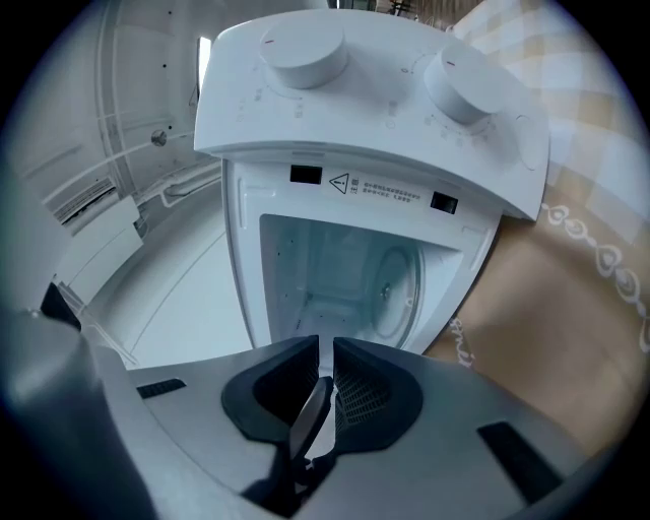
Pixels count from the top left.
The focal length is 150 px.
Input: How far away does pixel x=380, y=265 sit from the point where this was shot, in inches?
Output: 14 inches
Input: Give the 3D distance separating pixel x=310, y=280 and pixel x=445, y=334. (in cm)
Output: 35 centimeters
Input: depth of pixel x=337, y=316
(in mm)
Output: 415 millimeters
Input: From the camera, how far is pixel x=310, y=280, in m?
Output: 0.44 meters
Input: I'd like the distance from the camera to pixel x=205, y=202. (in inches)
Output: 80 inches
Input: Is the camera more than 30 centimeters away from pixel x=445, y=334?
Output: no
